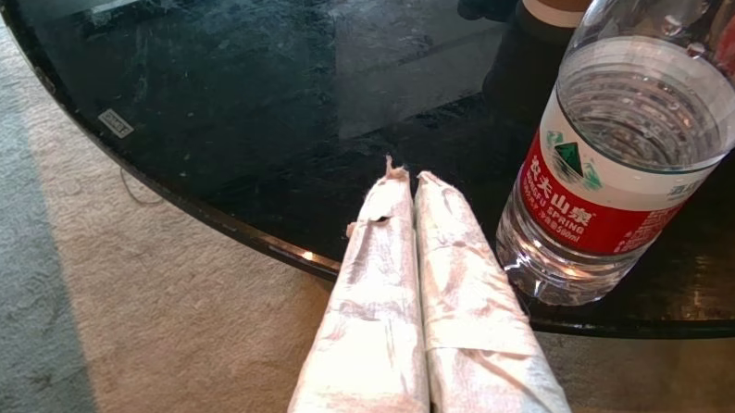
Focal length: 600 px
1. closer one? pixel 571,249 / pixel 59,301
pixel 571,249
2. At what distance from the camera does pixel 342,11 appear?
roughly 16.3 inches
3. What distance is pixel 626,162 from the camera at?
roughly 7.9 inches
4. What's the depth to pixel 87,306?
roughly 29.6 inches
5. For this image, determine the depth of pixel 681,264.
roughly 12.4 inches
6. Tell me the distance from the viewpoint to pixel 299,193.
roughly 13.1 inches
7. Pixel 87,306 and pixel 342,11: distance?
roughly 21.6 inches
